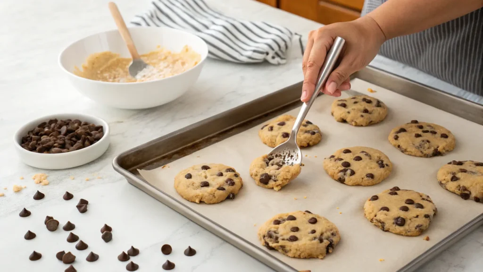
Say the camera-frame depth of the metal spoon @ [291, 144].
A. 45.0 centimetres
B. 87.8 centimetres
B

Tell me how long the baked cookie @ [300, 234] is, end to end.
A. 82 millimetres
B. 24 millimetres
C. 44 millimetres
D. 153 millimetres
A

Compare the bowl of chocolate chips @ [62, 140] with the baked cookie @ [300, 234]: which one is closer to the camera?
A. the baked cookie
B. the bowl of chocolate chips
A

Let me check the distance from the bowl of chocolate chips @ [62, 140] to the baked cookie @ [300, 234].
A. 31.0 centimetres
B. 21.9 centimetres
A

